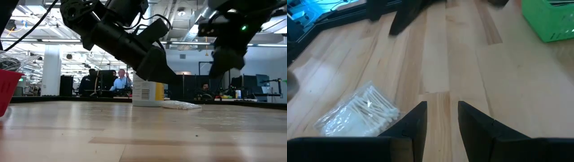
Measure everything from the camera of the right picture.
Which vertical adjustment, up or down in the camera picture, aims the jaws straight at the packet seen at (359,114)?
down
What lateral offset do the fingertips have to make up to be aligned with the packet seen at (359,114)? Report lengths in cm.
10 centimeters to the left
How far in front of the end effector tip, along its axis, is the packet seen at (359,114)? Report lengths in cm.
approximately 7 centimeters
